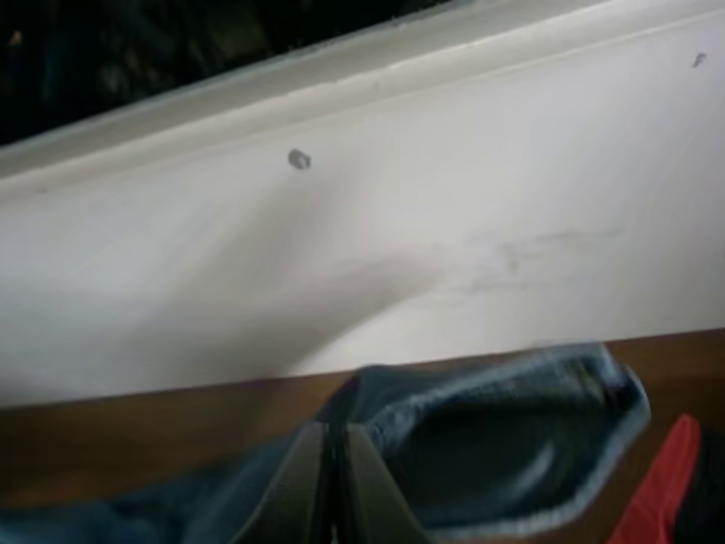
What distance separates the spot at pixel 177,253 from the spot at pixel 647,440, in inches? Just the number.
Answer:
19.7
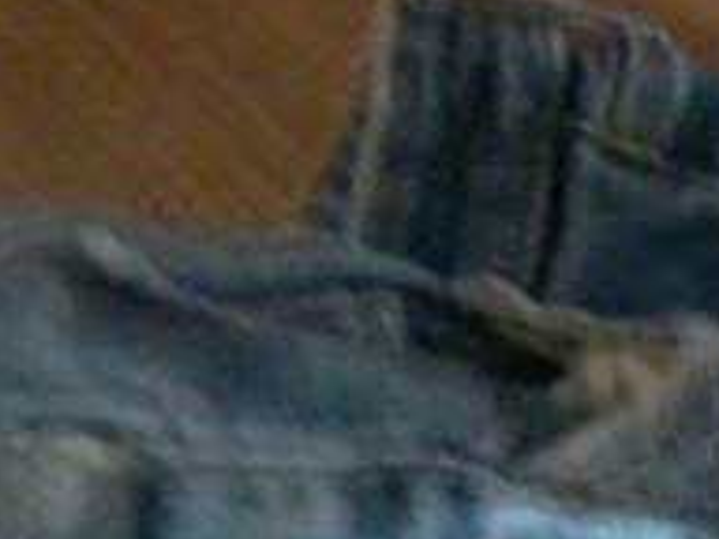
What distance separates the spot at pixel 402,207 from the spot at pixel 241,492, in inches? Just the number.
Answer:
2.9
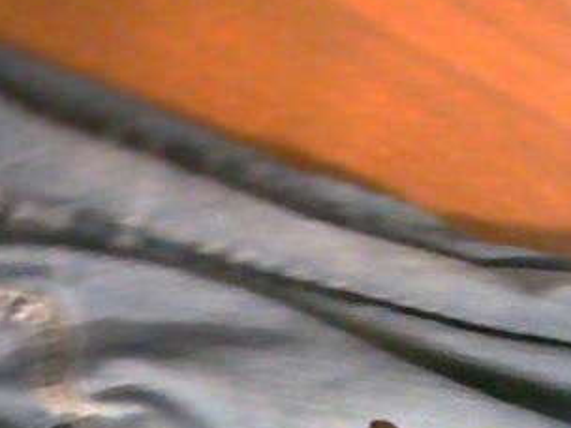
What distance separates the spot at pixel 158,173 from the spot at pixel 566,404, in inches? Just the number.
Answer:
10.3
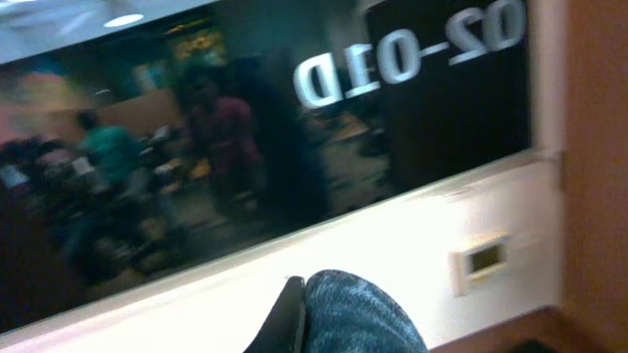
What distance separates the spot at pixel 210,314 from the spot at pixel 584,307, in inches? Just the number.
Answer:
31.4
